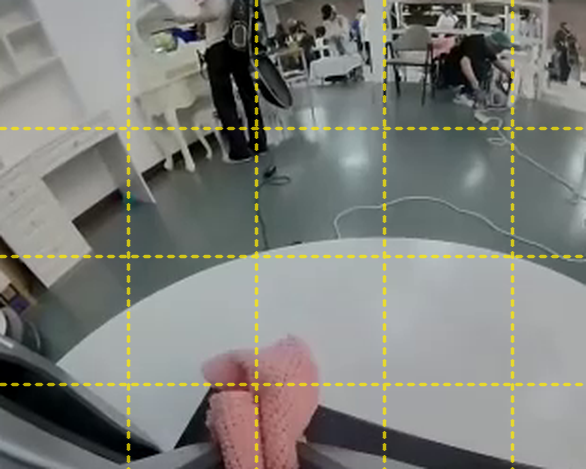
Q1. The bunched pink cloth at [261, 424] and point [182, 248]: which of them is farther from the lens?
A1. Point [182, 248].

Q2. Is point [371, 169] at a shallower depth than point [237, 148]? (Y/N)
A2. Y.

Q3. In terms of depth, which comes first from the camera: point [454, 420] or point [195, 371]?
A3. Point [454, 420].

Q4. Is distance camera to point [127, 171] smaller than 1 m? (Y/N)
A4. N.

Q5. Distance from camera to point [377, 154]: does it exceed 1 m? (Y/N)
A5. Y.

